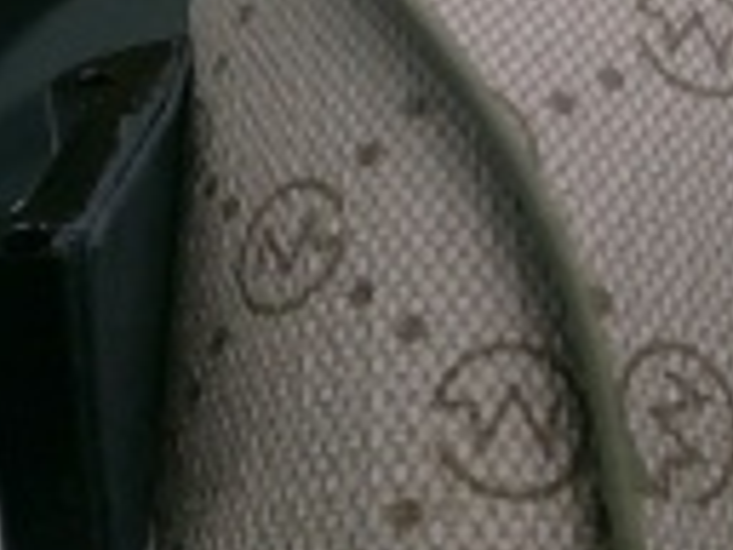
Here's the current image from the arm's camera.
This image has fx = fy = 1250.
**Guess how far the beige patterned key pouch at (x=541, y=214) is from the lens. In centimeters, please. Just the number.**
7.9

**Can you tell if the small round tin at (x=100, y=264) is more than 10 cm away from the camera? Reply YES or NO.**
not visible

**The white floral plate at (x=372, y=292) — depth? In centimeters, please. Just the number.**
not in this picture

